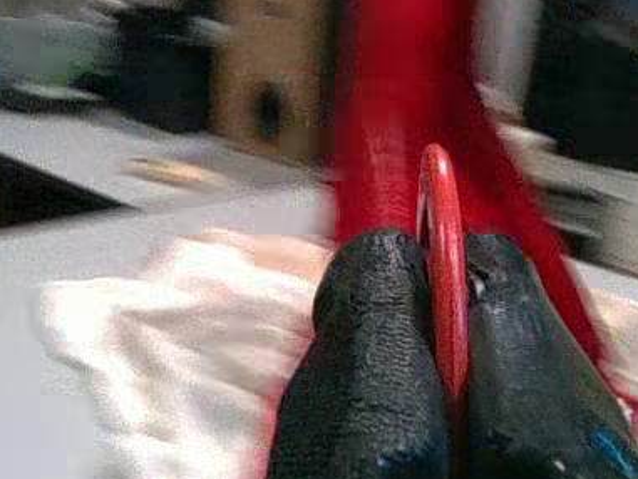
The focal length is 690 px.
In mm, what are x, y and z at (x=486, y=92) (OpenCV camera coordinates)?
(78, -68, 309)

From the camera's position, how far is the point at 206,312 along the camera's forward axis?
19.89 inches

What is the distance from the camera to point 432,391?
0.06 meters

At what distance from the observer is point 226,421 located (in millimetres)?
378

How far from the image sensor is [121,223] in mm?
795

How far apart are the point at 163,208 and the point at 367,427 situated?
815 millimetres

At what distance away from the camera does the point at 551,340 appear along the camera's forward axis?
0.215 ft

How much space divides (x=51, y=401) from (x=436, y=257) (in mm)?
426

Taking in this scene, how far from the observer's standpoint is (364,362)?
0.205 ft

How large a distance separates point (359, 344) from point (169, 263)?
0.52 metres

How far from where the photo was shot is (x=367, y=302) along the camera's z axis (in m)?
0.07

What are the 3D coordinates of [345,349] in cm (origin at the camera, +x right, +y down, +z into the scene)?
(0.3, 1.0, 6.5)

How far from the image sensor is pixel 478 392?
62 mm

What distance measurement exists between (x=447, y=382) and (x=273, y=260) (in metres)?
0.54

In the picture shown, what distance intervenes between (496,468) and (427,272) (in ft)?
0.08

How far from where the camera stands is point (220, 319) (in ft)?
1.61

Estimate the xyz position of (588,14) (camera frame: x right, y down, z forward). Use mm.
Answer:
(123, -103, 298)
